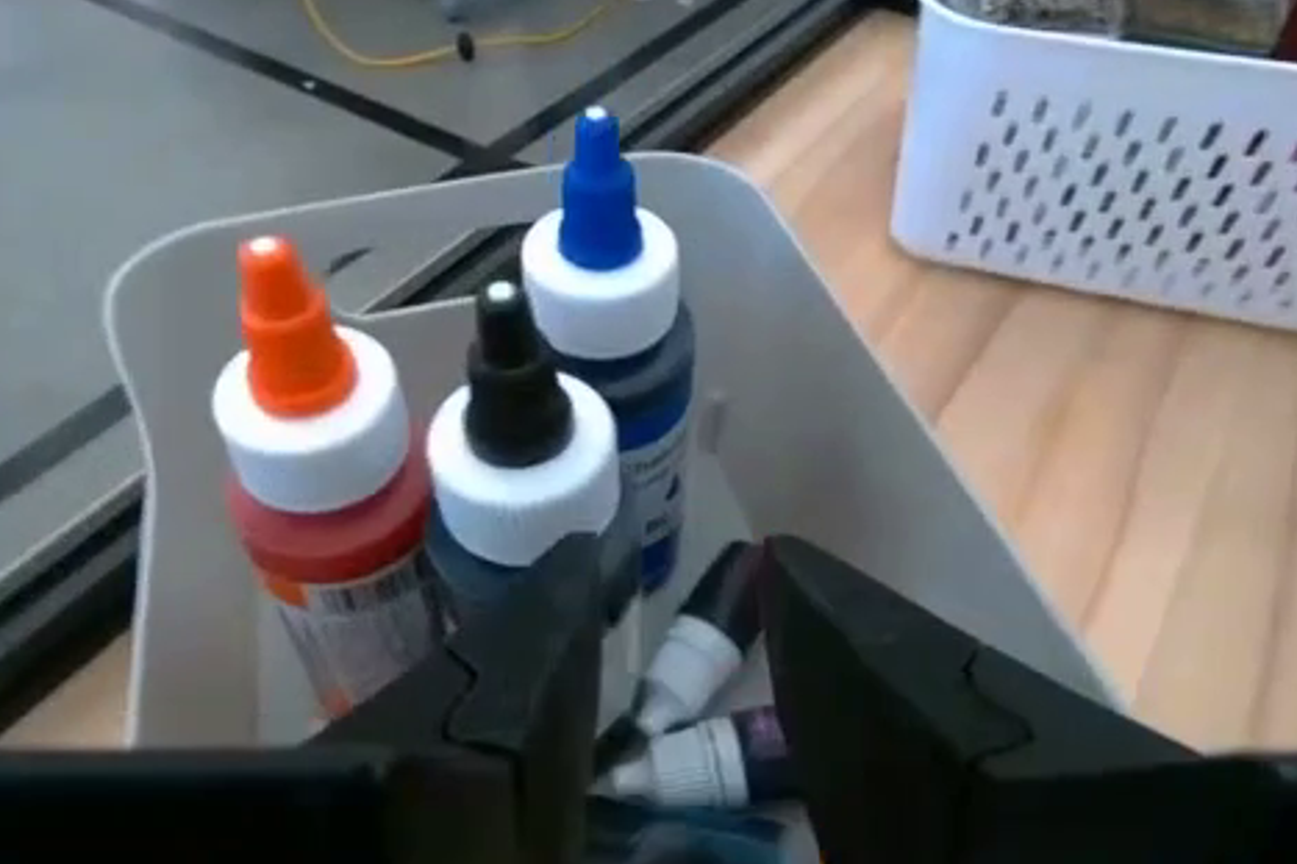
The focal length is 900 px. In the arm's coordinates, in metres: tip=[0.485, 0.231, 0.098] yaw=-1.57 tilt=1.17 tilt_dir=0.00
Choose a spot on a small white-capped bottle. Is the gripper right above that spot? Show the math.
Small white-capped bottle: pixel (695, 765)
Going straight down, the gripper lands at: (659, 834)
Error right in the picture ~ 0.007 m
Error up in the picture ~ 0.013 m
Picture right, in the arm's axes = (cos(yaw), sin(yaw)) = (cos(-1.57), sin(-1.57)) = (0.001, -1.000)
Picture up, in the arm's axes = (-sin(yaw), cos(yaw)) = (1.000, 0.001)
Move = error right * picture right + error up * picture up = 0.007 * (0.001, -1.000) + 0.013 * (1.000, 0.001) = (0.013, -0.007) m
Goal = tip + move = (0.485, 0.231) + (0.013, -0.007) = (0.498, 0.224) m
Distance to move = sqrt(0.013**2 + (-0.007)**2) = 0.015 m
Lined up (within 0.02 m)? 0.015 < 0.02, so yes
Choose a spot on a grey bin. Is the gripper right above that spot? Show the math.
Grey bin: pixel (823, 334)
Going straight down, the gripper lands at: (659, 834)
Error right in the picture ~ 0.035 m
Error up in the picture ~ 0.082 m
Picture right, in the arm's axes = (cos(yaw), sin(yaw)) = (cos(-1.57), sin(-1.57)) = (0.001, -1.000)
Picture up, in the arm's axes = (-sin(yaw), cos(yaw)) = (1.000, 0.001)
Move = error right * picture right + error up * picture up = 0.035 * (0.001, -1.000) + 0.082 * (1.000, 0.001) = (0.082, -0.035) m
Goal = tip + move = (0.485, 0.231) + (0.082, -0.035) = (0.567, 0.196) m
Distance to move = sqrt(0.082**2 + (-0.035)**2) = 0.089 m
Lined up (within 0.02 m)? 0.089 >= 0.02, so no
